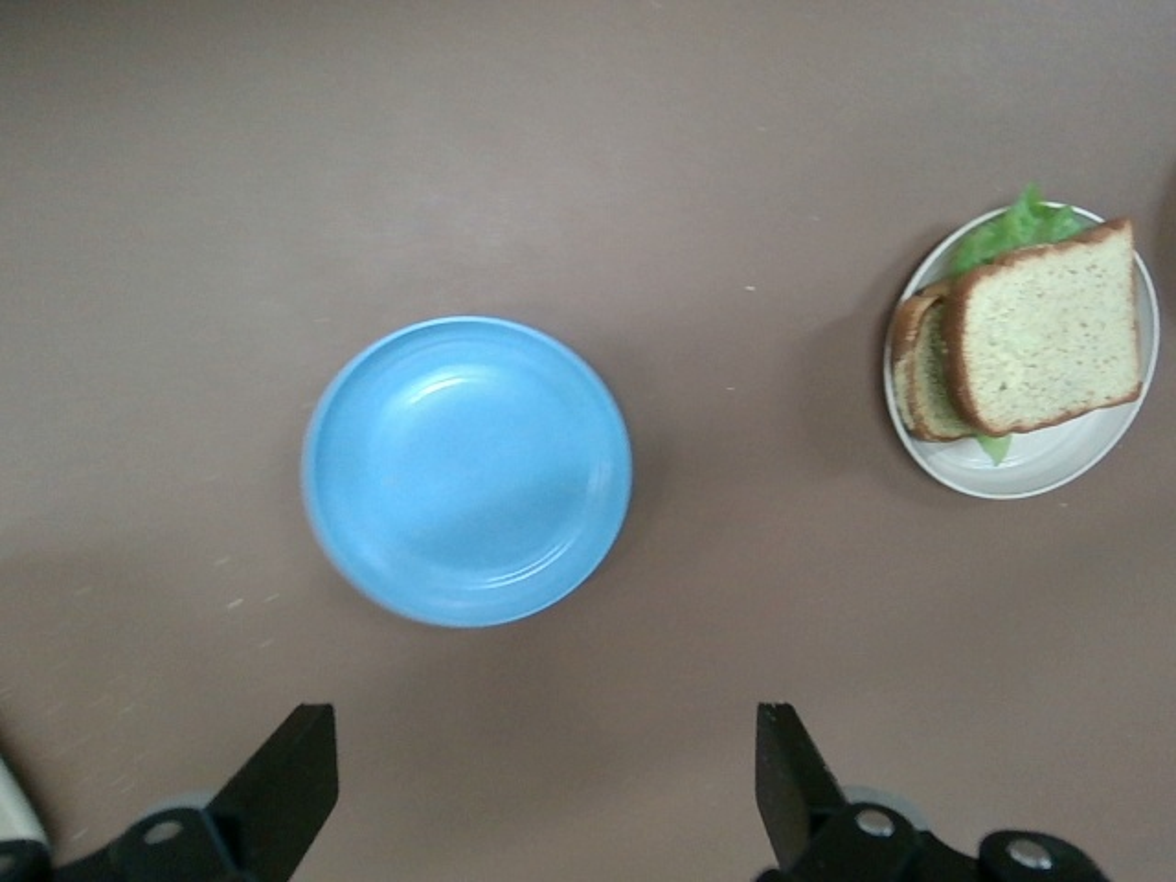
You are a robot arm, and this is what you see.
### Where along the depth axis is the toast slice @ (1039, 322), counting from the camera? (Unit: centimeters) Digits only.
43

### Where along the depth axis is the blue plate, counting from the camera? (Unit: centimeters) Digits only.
46

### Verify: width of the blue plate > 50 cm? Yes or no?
No.

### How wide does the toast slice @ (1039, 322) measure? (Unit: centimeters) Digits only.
13

